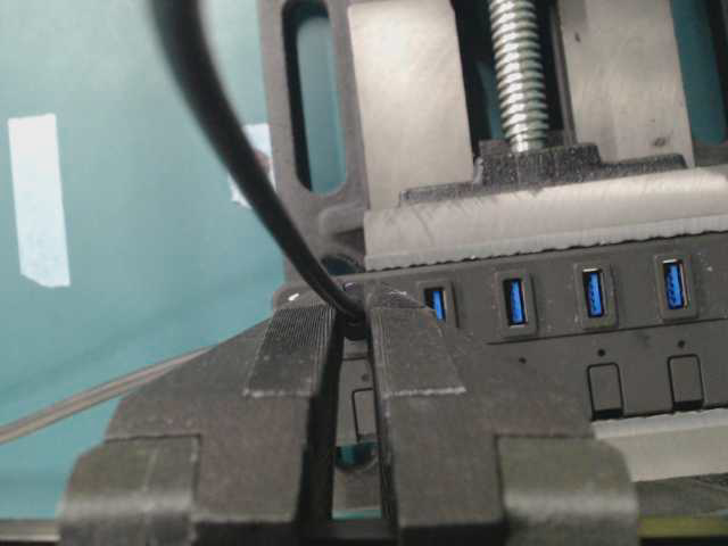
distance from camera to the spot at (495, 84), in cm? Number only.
25.1

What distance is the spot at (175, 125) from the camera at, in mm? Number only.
263

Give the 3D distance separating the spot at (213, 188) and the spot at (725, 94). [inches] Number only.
7.0

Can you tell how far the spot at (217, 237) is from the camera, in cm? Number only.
25.9

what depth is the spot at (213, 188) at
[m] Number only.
0.260

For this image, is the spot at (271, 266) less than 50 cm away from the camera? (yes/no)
yes

